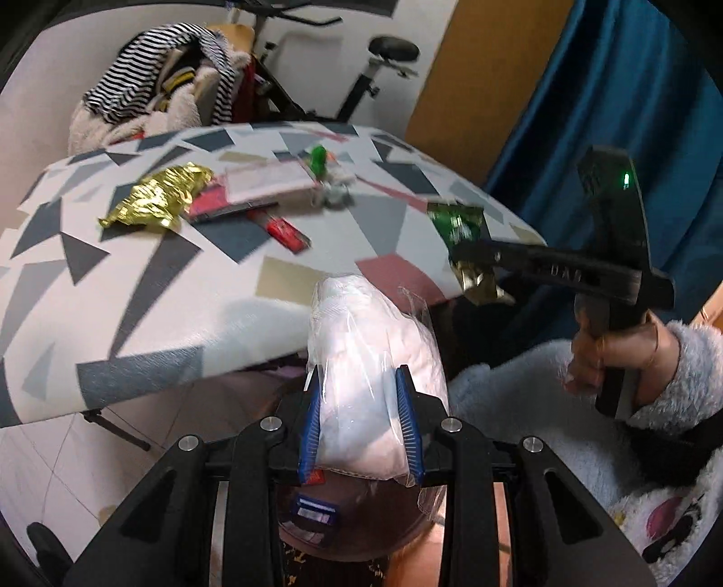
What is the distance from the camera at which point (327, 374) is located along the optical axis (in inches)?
4.80

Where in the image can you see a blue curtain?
[610, 113]

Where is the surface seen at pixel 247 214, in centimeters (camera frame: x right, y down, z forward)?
(-12.5, -9.6, 28.5)

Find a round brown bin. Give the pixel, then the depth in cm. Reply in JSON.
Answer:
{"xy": [344, 533], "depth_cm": 34.6}

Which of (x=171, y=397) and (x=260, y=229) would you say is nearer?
(x=260, y=229)

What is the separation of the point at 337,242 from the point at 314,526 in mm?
446

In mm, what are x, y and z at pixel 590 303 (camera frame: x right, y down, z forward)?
(170, 2, 152)

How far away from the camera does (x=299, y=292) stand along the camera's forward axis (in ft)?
0.77

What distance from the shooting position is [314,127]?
0.58m

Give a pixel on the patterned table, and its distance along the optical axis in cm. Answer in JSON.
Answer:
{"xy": [181, 316], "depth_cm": 18.7}

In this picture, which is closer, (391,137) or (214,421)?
(214,421)

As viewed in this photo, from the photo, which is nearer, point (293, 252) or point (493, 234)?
point (293, 252)

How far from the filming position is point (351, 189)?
15.02 inches

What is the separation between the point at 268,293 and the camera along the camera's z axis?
225mm

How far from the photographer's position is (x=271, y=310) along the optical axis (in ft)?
0.71

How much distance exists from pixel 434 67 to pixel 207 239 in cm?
74.9

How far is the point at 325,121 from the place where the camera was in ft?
3.17

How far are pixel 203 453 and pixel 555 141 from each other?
32.92 inches

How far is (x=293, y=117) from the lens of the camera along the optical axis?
0.86 m

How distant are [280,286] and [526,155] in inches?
30.34
